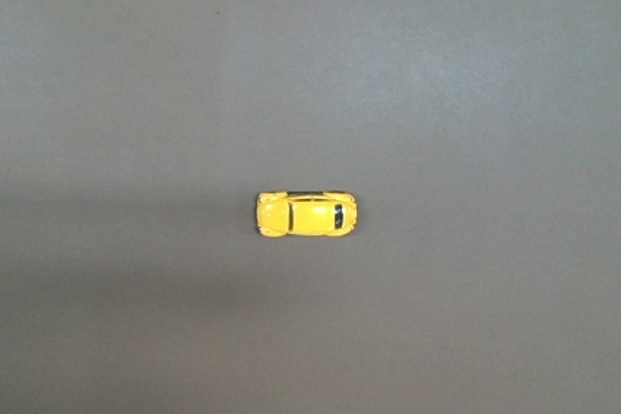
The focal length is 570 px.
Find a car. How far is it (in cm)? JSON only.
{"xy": [304, 214], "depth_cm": 58.7}
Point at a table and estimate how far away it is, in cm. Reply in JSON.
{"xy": [290, 13], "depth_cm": 58.1}
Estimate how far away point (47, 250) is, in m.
0.635
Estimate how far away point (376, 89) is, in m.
0.592
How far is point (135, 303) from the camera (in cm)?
64.3
